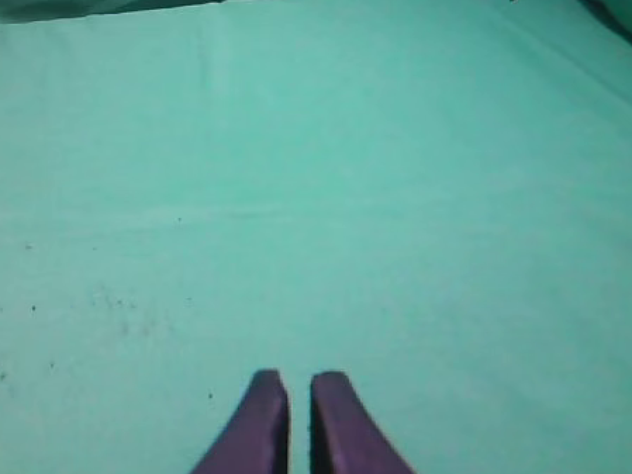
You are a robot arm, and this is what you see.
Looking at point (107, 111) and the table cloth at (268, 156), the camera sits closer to the table cloth at (268, 156).
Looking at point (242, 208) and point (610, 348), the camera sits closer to point (610, 348).
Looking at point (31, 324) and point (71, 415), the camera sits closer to point (71, 415).
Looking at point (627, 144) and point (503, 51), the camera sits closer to point (627, 144).
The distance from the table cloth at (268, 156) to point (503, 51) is 22 centimetres.
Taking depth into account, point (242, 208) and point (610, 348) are 21 centimetres apart.
